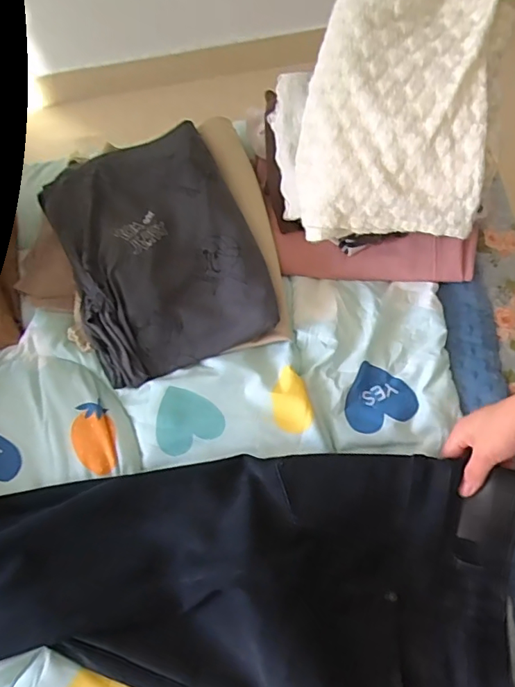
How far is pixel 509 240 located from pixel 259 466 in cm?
48.3

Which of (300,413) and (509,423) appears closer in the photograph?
(509,423)

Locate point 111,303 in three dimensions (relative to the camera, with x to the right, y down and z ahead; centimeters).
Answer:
(-18.3, -5.0, 64.3)

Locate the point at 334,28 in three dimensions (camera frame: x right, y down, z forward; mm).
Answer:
(93, -380, 621)

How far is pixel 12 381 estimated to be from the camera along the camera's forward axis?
0.68 metres

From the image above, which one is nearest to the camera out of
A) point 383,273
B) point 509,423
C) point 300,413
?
point 509,423

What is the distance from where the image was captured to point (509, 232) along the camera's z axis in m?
0.74

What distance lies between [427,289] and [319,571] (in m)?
0.37

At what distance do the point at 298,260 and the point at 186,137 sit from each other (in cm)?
22.0

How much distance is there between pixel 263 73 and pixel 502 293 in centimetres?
112.4

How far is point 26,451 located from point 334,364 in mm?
396

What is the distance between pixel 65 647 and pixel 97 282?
1.335 ft

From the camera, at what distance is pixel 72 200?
0.67m

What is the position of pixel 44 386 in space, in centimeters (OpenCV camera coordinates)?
(-27.8, 5.7, 67.1)

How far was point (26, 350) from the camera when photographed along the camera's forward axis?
2.292 feet

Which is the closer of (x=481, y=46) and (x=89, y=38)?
(x=481, y=46)

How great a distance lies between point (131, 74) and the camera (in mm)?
1466

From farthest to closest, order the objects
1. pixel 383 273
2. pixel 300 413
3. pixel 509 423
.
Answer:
pixel 383 273, pixel 300 413, pixel 509 423

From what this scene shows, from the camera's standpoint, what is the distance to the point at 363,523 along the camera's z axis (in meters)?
0.55

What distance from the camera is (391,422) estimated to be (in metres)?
0.61

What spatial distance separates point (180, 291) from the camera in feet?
2.17

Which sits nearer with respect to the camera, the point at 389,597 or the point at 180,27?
the point at 389,597

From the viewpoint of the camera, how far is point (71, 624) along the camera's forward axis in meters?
0.54
